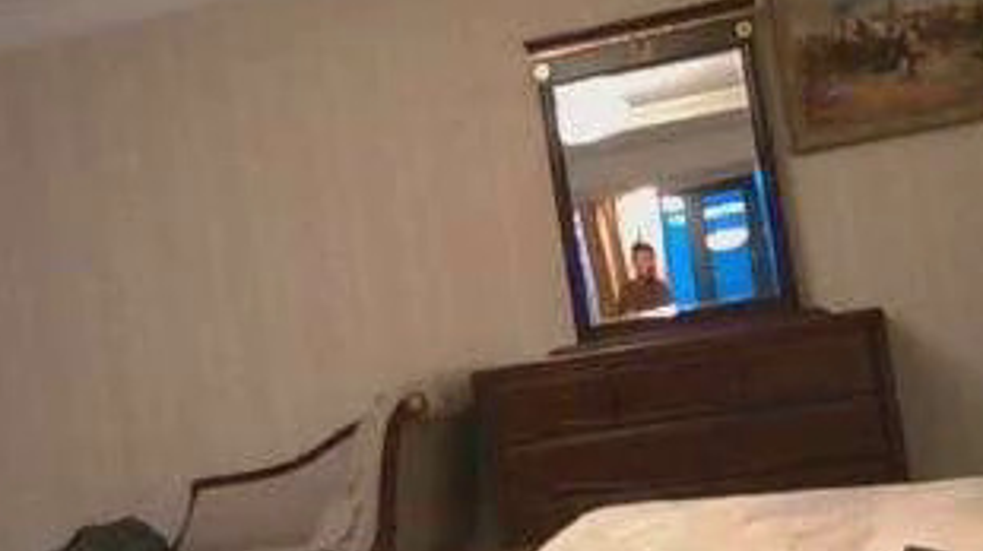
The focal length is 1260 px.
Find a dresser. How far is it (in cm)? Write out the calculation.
Location: (772, 400)
Edges: (484, 458), (893, 384)
Apparent size = sqrt((893 - 484)^2 + (458 - 384)^2) = 416 px
Actual size: about 108.3 cm
Depth = focal length * actual size / apparent size = 1260 * 108.3 / 416 = 328.0 cm
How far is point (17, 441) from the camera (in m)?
4.166
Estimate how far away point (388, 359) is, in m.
3.898
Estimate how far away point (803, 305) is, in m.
3.632
